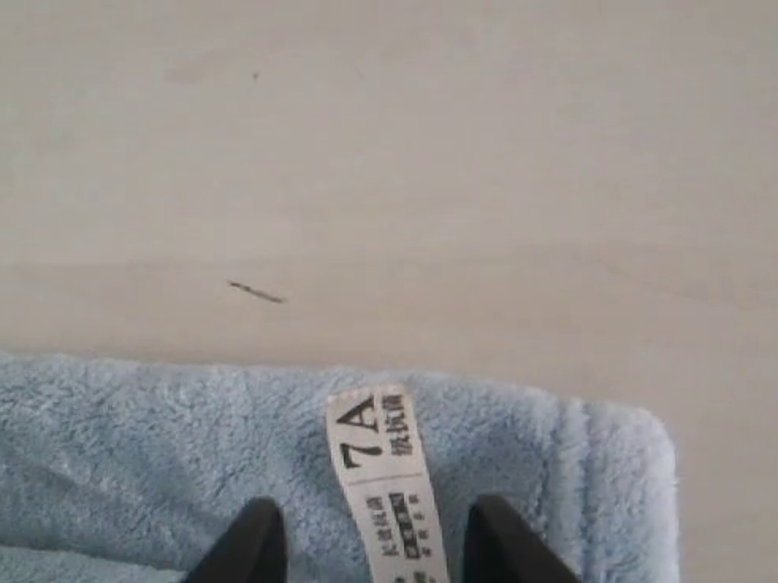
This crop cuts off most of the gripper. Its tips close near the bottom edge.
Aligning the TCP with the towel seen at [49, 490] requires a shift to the left.
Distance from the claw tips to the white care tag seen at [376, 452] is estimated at 5 cm.
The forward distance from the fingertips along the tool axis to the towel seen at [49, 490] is 9 cm.
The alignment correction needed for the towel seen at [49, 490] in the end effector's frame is 9 cm left and 4 cm down.
